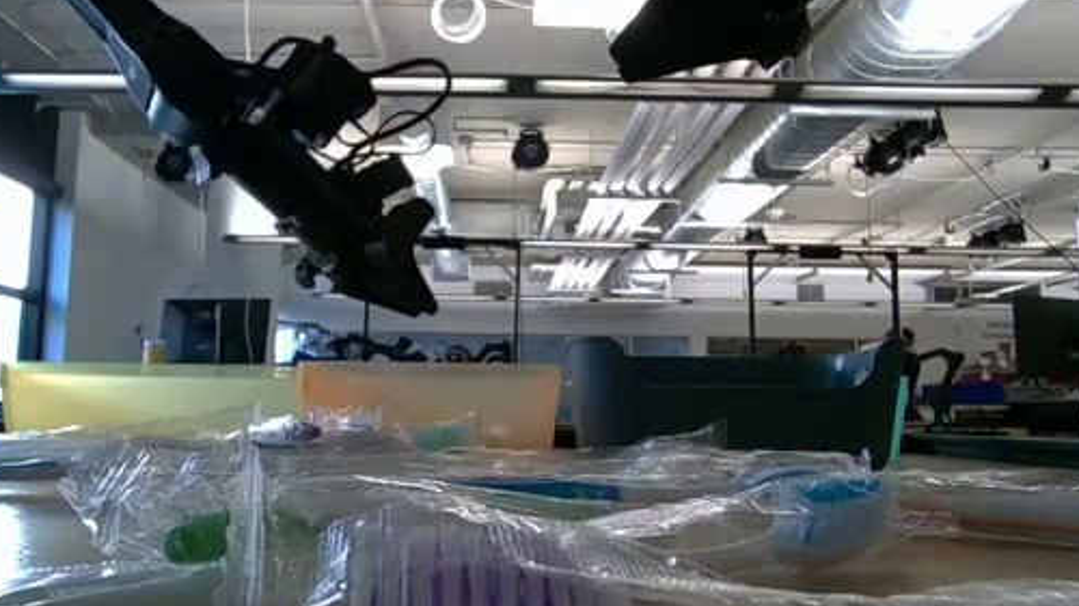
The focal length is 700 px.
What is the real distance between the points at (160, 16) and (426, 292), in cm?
28.2
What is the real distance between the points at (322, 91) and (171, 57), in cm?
11.0
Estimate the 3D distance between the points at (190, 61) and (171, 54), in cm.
1.4
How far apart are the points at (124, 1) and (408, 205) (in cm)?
24.0
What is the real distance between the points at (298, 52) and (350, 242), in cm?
15.7
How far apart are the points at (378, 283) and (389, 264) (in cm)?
5.2
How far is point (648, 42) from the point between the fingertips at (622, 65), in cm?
2.8
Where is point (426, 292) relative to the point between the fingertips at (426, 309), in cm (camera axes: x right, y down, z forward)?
0.2, -1.4, -2.5
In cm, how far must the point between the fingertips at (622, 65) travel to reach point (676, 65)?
3.2
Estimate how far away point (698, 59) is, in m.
0.40
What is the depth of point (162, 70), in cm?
48.9
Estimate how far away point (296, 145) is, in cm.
54.5
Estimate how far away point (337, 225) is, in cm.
55.9
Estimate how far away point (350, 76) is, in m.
0.57
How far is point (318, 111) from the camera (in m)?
0.55
